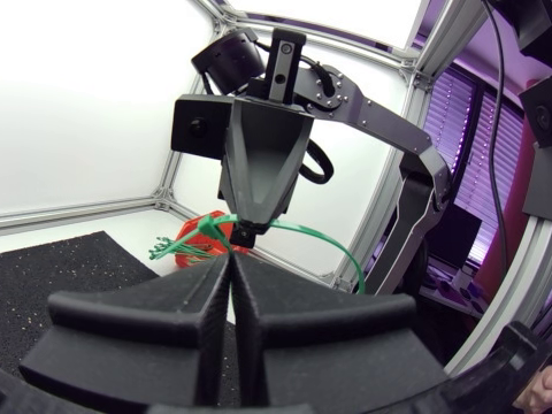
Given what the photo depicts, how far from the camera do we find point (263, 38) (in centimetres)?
77.9

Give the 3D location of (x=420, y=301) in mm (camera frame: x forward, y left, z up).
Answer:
(1274, -851, -549)

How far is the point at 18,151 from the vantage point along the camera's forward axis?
357 mm

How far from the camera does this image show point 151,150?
31.68 inches

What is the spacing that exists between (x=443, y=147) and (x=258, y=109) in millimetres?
2660

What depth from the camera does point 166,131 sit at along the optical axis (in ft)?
2.742

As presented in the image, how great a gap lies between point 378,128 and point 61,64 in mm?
643

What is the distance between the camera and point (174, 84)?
30.16 inches

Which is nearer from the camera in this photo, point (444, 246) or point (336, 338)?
point (336, 338)

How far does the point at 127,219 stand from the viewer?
0.727 meters

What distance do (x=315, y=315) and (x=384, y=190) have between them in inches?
30.02

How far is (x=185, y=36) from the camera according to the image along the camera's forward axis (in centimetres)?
69.7

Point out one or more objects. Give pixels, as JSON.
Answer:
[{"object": "green cable tie", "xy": [338, 246]}]

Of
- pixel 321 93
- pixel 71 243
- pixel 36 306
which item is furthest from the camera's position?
pixel 71 243

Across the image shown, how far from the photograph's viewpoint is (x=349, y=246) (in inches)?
31.27

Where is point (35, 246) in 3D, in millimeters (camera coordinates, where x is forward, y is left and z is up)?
(373, 502, -100)

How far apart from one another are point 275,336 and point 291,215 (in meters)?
0.812

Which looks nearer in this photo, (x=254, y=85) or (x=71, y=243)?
(x=254, y=85)
